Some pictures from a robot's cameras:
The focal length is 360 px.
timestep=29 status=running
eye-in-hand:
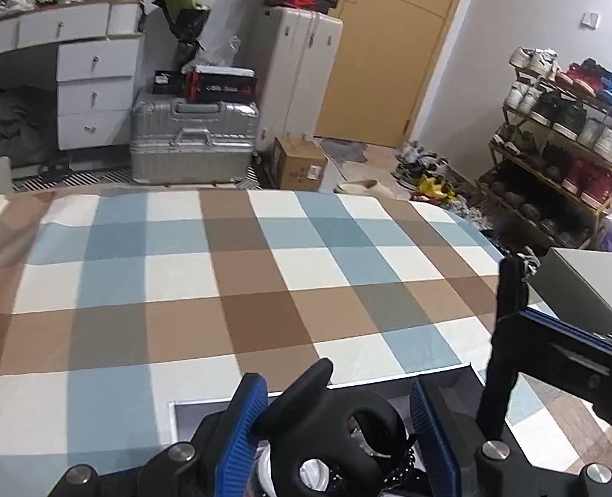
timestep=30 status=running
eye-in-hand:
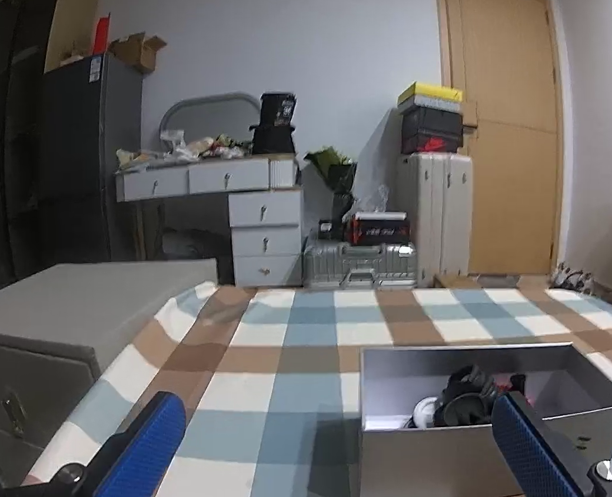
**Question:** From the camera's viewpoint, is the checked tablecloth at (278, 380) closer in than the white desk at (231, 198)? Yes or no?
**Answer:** Yes.

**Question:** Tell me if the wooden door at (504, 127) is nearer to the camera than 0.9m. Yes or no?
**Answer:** No.

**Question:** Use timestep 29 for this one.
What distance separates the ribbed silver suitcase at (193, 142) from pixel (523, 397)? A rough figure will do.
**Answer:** 1.3m.

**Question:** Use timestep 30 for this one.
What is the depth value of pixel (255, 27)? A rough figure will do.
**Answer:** 2.0m.

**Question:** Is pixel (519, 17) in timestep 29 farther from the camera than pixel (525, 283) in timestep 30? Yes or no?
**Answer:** No.

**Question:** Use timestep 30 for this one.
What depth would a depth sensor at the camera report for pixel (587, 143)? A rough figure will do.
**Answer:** 1.8m.

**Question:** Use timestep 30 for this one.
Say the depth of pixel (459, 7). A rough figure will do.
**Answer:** 1.9m.

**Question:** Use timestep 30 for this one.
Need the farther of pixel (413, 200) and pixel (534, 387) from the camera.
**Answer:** Pixel (413, 200).

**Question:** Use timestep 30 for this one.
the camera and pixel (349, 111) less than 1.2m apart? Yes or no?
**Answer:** No.

